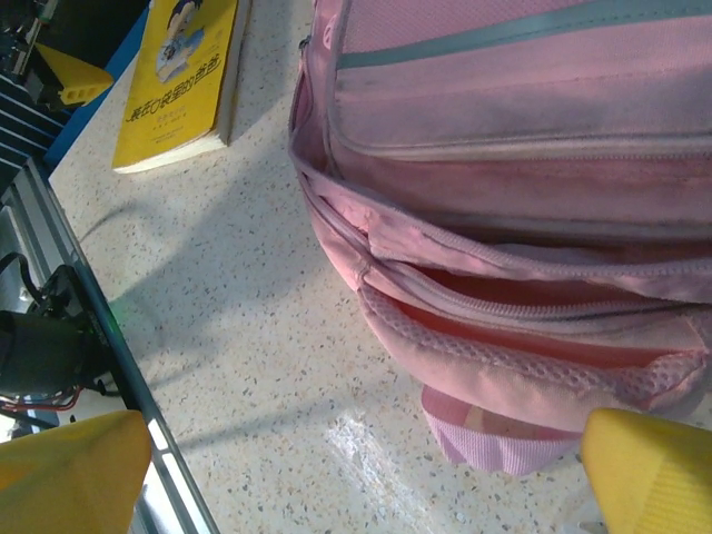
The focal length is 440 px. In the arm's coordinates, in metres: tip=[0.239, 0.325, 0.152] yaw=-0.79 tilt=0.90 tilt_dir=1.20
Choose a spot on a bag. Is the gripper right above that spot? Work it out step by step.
Bag: at (557, 206)
Going straight down, the gripper lands at: (483, 428)
Gap right in the picture ≈ 0.044 m
Gap up in the picture ≈ 0.077 m
Picture right, in the arm's axes = (cos(yaw), sin(yaw)) = (cos(-0.79), sin(-0.79)) = (0.704, -0.710)
Picture up, in the arm's axes = (-sin(yaw), cos(yaw)) = (0.710, 0.704)
Move = gap right × picture right + gap up × picture up = 0.044 × (0.704, -0.710) + 0.077 × (0.710, 0.704) = (0.086, 0.023) m
Goal = tip + move = (0.239, 0.325) + (0.086, 0.023) = (0.325, 0.348) m
Distance to move = √(0.086² + 0.023²) = 0.089 m
Lined up (within 0.02 m)? 0.089 ≥ 0.02, so no
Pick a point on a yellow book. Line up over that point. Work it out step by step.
Yellow book: at (179, 106)
Going straight down, the gripper lands at: (483, 428)
Gap right in the picture ≈ -0.241 m
Gap up in the picture ≈ 0.270 m
Picture right, in the arm's axes = (cos(yaw), sin(yaw)) = (cos(-0.79), sin(-0.79)) = (0.704, -0.710)
Picture up, in the arm's axes = (-sin(yaw), cos(yaw)) = (0.710, 0.704)
Move = gap right × picture right + gap up × picture up = -0.241 × (0.704, -0.710) + 0.270 × (0.710, 0.704) = (0.022, 0.361) m
Goal = tip + move = (0.239, 0.325) + (0.022, 0.361) = (0.261, 0.686) m
Distance to move = √(0.022² + 0.361²) = 0.362 m
Lined up to begin with (within 0.02 m)? 0.362 ≥ 0.02, so no
